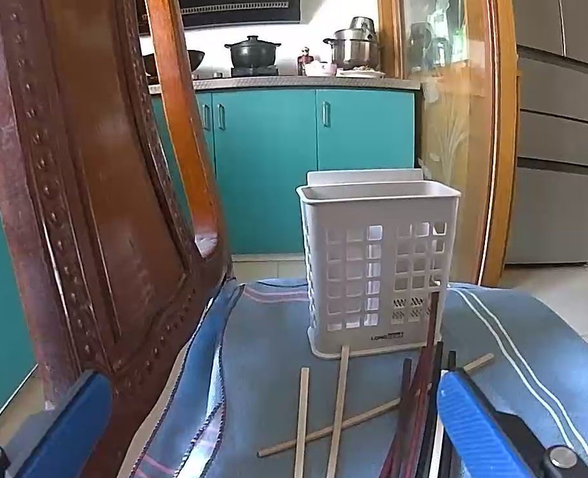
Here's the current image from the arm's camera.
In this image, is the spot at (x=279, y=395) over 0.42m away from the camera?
Nope
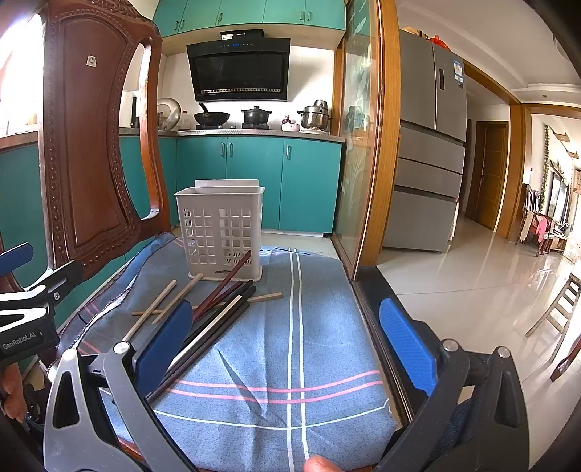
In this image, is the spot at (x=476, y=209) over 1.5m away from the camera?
Yep
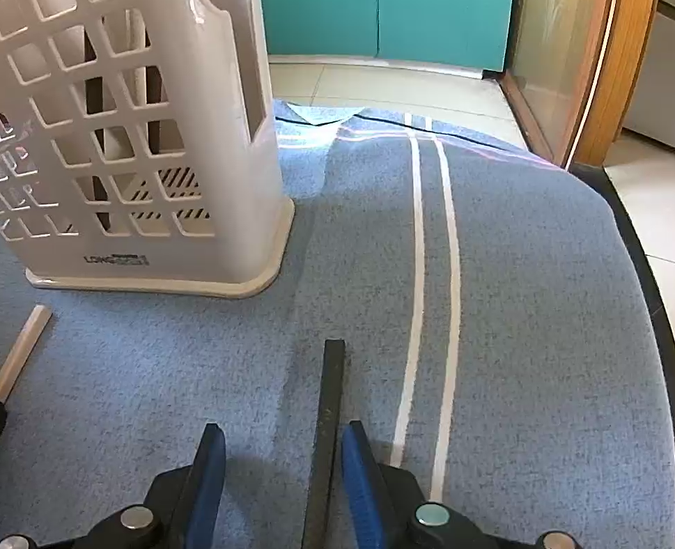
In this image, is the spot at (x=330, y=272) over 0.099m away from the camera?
Yep
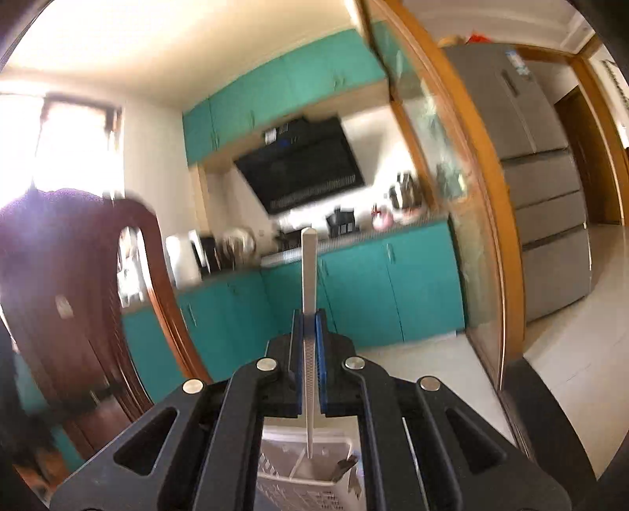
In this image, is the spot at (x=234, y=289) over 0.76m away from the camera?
Yep
